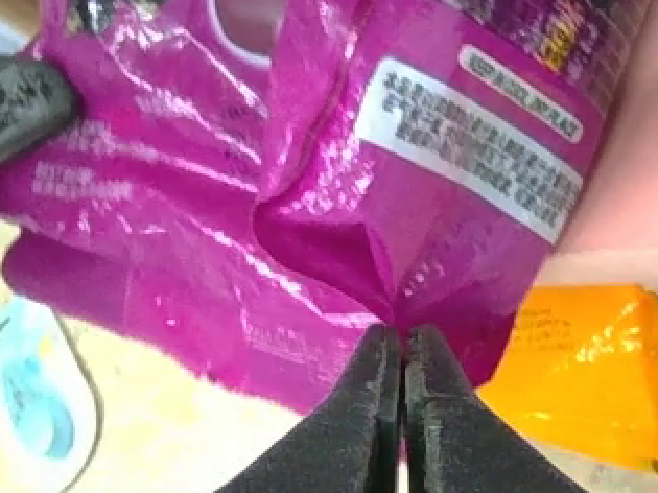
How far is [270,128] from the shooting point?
15.1 cm

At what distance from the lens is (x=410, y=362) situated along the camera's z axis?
0.125 m

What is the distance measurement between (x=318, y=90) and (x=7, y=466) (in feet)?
1.637

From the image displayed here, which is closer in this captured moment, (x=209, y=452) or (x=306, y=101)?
(x=306, y=101)

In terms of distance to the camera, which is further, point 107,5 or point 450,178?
point 107,5

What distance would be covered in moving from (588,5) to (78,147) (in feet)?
0.360

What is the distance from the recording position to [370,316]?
145 millimetres

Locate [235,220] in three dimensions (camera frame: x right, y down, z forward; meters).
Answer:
(-0.016, -0.005, 0.165)

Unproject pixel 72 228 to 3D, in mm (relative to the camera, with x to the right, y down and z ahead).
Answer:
(-53, -4, 195)

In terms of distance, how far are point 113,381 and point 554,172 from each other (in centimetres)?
43.6

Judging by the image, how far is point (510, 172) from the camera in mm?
152

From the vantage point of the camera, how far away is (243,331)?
0.541 ft

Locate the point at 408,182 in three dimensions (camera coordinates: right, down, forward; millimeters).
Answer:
(13, -10, 145)

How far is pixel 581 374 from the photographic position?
0.280 meters

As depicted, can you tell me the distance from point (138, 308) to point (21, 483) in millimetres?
413

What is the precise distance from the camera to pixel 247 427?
467 millimetres

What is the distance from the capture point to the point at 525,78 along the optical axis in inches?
5.90

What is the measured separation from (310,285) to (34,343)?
495 millimetres

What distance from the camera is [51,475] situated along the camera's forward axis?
1.770 ft

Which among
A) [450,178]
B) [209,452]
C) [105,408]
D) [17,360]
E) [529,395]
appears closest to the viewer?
[450,178]

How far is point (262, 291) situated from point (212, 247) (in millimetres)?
14

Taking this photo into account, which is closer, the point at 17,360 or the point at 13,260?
the point at 13,260

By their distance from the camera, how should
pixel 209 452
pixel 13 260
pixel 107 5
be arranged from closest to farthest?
pixel 107 5, pixel 13 260, pixel 209 452
